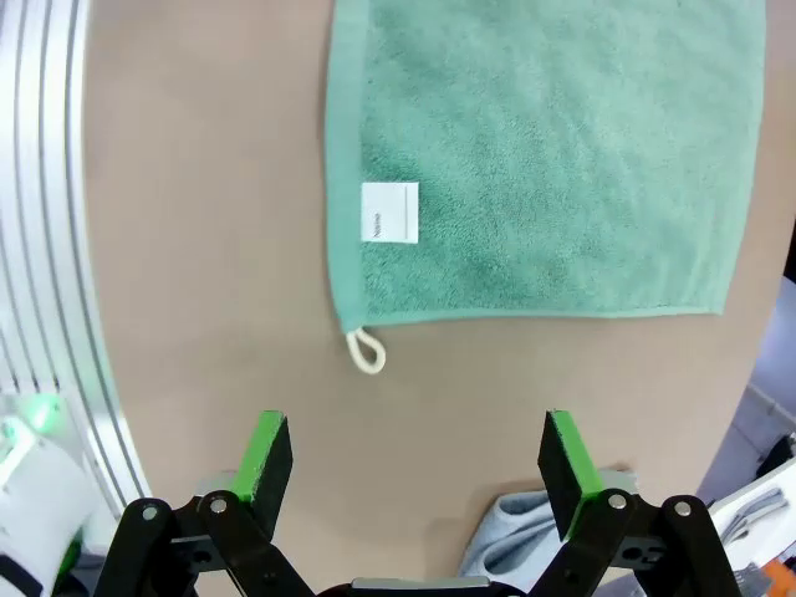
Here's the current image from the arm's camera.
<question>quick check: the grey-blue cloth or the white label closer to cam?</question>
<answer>the white label</answer>
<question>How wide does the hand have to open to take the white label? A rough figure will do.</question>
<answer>30 millimeters</answer>
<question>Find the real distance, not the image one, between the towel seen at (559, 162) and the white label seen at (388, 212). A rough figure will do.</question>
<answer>109 millimeters</answer>
